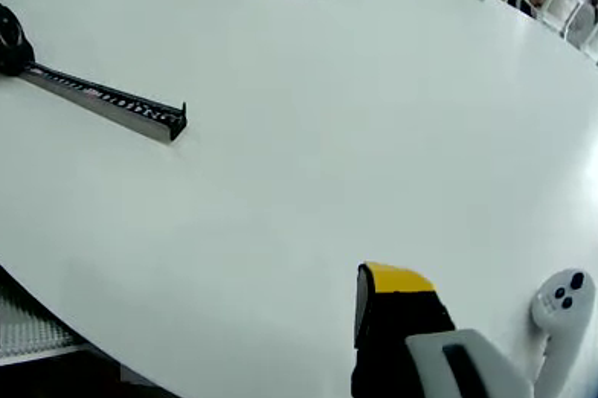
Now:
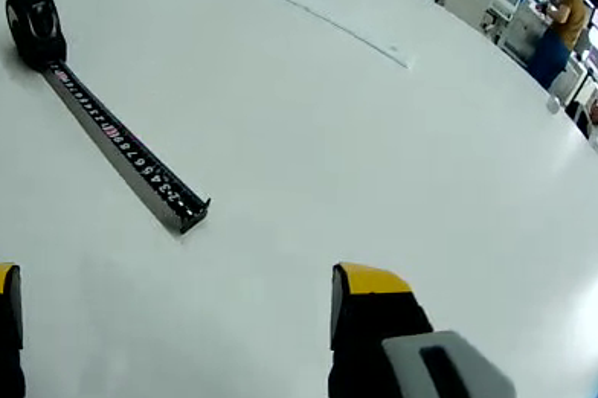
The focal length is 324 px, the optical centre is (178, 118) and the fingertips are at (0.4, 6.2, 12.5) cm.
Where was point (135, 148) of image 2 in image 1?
[114, 96]
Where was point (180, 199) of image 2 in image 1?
[161, 114]
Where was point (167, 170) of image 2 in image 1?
[144, 100]
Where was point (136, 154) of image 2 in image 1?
[116, 99]
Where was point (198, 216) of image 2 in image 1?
[181, 123]
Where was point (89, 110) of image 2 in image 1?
[68, 85]
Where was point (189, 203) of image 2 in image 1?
[170, 115]
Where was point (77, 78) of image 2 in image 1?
[49, 68]
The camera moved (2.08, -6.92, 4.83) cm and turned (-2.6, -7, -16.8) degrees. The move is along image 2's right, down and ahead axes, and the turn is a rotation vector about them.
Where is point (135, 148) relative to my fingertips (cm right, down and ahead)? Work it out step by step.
In image 1: (114, 96)
Lens distortion: small
Corrected for the turn = (114, 96) rotated by (2.6, 7, 16.8) degrees = (165, 70)
Disparity in y = 70 − 148 = -78 px
Pixels from centre = 70 − 118 = -48 px
Depth = (focal length × move down − pixels from centre × move ahead) ÷ disparity = (324 × (-6.92) − (-48) × 4.83) ÷ (-78) = (-2242.08 − (-231.84)) ÷ (-78) = -2010.24 ÷ (-78) = 25.8 cm
Right of the camera = (x − centre x) × depth ÷ focal length = (135 − 178) × 25.8 ÷ 324 = -3.4 cm
Down from the camera = (y − centre y) × depth ÷ focal length = (148 − 118) × 25.8 ÷ 324 = 2.4 cm
From the fingertips = (right, down, depth) − fingertips = (-3.4, 2.4, 25.8) − (0.4, 6.2, 12.5) = (-3.8, -3.8, 13.3) cm
Between the fingers? no
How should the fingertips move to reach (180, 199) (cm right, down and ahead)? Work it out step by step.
In image 1: (161, 114)
Lens distortion: small
Corrected for the turn = (161, 114) rotated by (2.6, 7, 16.8) degrees = (204, 100)
Disparity in y = 100 − 199 = -99 px
Pixels from centre = 100 − 118 = -18 px
Depth = (focal length × move down − pixels from centre × move ahead) ÷ disparity = (324 × (-6.92) − (-18) × 4.83) ÷ (-99) = (-2242.08 − (-86.94)) ÷ (-99) = -2155.14 ÷ (-99) = 21.8 cm
Right of the camera = (x − centre x) × depth ÷ focal length = (180 − 178) × 21.8 ÷ 324 = 0.1 cm
Down from the camera = (y − centre y) × depth ÷ focal length = (199 − 118) × 21.8 ÷ 324 = 5.5 cm
From the fingertips = (right, down, depth) − fingertips = (0.1, 5.5, 21.8) − (0.4, 6.2, 12.5) = (-0.3, -0.7, 9.3) cm
Between the fingers? no
